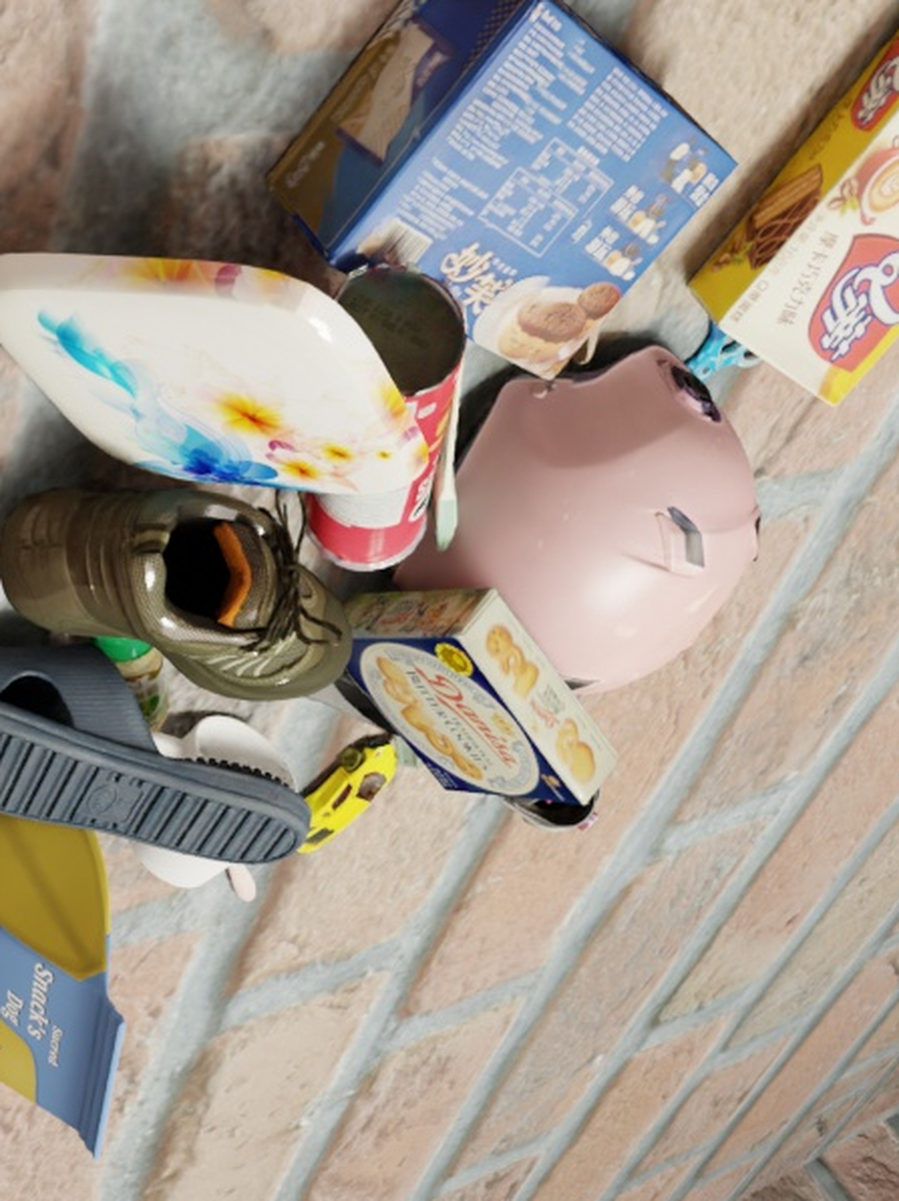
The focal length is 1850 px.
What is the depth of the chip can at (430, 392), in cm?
94.7
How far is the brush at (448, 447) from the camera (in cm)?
98.9
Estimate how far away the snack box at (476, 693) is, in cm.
113.3
